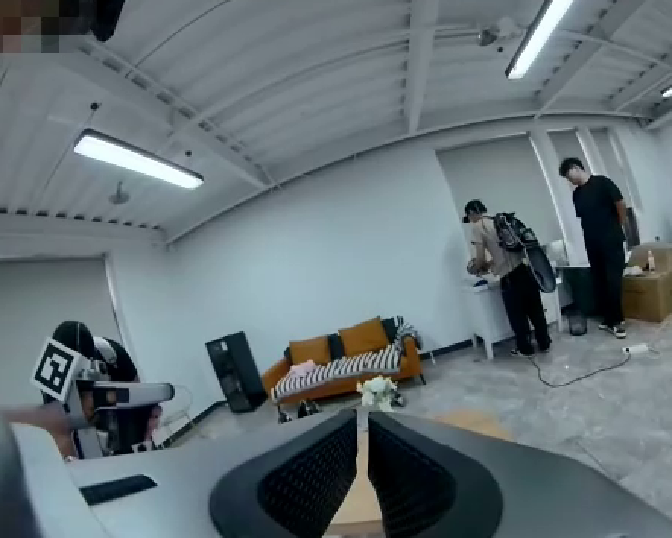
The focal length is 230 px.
what is distance of pixel 303,271 to the camera
(A) 14ft
(B) 9ft
(B) 9ft
What's the depth of pixel 321,351 in this frame?
(A) 8ft
(B) 15ft
(C) 27ft
(D) 5ft
(A) 8ft
For this image, determine the depth of pixel 399,216.
(A) 9ft
(B) 29ft
(C) 54ft
(D) 16ft
(A) 9ft
Pixel 306,172: less than 6ft from camera?
(A) No
(B) Yes
(A) No
Can you tell how far pixel 209,306 is from the camera?
(A) 19ft
(B) 10ft
(B) 10ft
Depth of pixel 409,193 from the viewer?
(A) 15ft
(B) 5ft
(C) 9ft
(C) 9ft
What's the z-distance of pixel 412,126 from the camera?
(A) 8ft
(B) 3ft
(C) 1ft
(D) 4ft
(A) 8ft
From pixel 399,216, how far is pixel 409,193?
(A) 2ft
(B) 1ft
(B) 1ft
